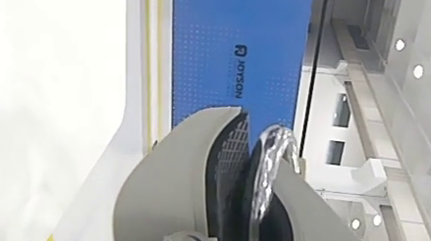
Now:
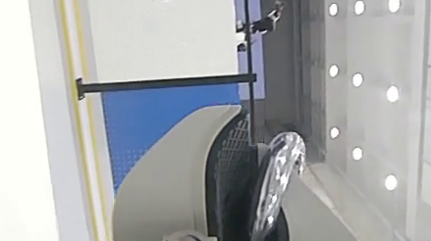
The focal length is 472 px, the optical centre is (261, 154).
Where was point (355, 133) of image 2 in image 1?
[422, 50]
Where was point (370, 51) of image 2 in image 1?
out of view
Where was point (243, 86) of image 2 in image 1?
out of view
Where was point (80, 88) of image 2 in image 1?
out of view
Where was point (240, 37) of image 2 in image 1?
out of view
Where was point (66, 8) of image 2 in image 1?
out of view
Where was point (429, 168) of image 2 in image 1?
out of view
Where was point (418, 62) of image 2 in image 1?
out of view
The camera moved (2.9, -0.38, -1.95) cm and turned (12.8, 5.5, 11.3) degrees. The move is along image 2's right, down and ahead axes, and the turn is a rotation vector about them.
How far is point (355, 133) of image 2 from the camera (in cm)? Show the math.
In image 1: (422, 50)
Lens distortion: small
Without the rotation = (422, 50) rotated by (-12.8, -5.5, -11.3) degrees = (357, 134)
Shift in x = 357 - 355 = 2 px, too small to triangulate
Depth ~ 811.7 cm
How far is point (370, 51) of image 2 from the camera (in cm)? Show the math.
In image 1: out of view, so can't triangulate
Depth ~ 754.6 cm
